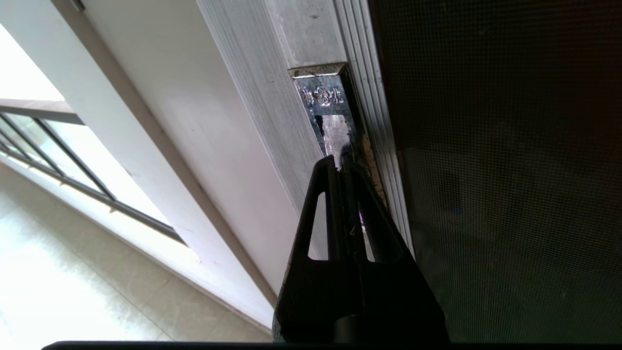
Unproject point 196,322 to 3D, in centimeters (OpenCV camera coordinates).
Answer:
(-67.1, 84.7, 182.4)

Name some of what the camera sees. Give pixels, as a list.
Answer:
- shiny metal latch [326,104]

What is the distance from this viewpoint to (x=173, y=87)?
0.605 meters

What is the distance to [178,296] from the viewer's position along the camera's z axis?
6.586ft

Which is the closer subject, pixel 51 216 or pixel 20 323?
pixel 20 323

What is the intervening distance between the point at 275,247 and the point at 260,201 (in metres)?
0.198

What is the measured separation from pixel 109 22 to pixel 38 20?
0.246 meters

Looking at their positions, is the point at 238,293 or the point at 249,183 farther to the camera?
the point at 238,293

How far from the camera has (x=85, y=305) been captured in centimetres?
223.5

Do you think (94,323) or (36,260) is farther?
(36,260)

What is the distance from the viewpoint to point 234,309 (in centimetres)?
171.4

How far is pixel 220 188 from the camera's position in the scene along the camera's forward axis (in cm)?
80.1

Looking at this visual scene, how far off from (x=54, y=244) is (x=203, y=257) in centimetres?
262.9

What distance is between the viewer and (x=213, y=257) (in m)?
1.228

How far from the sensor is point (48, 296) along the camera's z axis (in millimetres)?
2451

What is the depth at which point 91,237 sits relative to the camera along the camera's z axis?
9.413 feet

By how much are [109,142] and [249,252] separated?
55.9cm

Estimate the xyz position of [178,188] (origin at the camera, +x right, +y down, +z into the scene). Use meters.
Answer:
(-0.379, 0.036, 0.894)
